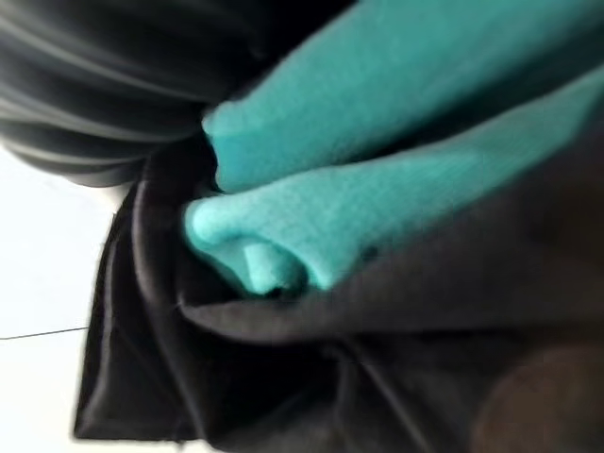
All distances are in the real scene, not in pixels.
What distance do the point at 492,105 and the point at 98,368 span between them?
0.415 feet

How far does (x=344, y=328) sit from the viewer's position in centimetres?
6.1

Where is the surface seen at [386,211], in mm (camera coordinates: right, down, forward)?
(21, -6, 62)

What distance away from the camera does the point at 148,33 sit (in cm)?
6.7

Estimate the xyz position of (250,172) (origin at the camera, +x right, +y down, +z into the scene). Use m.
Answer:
(-0.009, -0.016, 0.074)

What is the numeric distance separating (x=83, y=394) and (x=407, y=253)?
106 mm

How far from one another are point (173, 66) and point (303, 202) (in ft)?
0.15

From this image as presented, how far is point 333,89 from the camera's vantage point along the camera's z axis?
6.7 cm

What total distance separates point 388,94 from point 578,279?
1.89 inches

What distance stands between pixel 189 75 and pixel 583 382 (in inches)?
3.81

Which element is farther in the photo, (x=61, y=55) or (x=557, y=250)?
(x=61, y=55)

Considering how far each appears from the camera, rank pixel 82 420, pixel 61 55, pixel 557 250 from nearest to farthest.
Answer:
pixel 557 250
pixel 61 55
pixel 82 420

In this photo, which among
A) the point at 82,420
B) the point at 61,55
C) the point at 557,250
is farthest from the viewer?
the point at 82,420

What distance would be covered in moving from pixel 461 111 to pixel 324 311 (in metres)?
0.05

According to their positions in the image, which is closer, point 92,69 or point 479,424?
point 479,424

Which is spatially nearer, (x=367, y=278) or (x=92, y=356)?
(x=367, y=278)

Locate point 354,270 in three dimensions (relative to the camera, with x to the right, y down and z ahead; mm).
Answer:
(15, 7, 64)

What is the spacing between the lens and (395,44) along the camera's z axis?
0.06m

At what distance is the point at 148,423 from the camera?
3.53 inches

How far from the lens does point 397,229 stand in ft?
0.20

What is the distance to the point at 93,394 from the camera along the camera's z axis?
8.9cm

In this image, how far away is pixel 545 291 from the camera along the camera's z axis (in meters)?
0.05

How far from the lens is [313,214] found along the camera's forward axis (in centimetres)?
6.6
